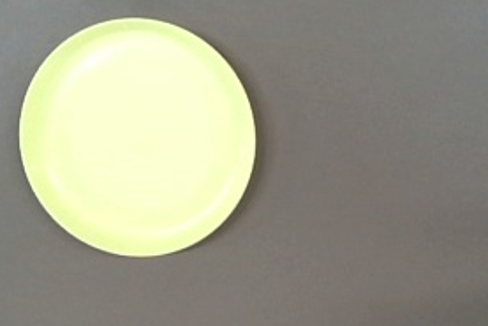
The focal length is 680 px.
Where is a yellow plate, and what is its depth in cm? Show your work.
Position in the image: (136, 136)
Edges: (52, 52), (221, 221)
Size in pixels = sqrt((221 - 52)^2 + (221 - 52)^2) = 239 px
Real size ≈ 18.5 cm
Distance = focal length * real size / size in pixels = 680 * 18.5 / 239 = 52.6 cm
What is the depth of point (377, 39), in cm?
52.6
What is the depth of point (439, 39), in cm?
52.4
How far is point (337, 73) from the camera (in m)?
0.533
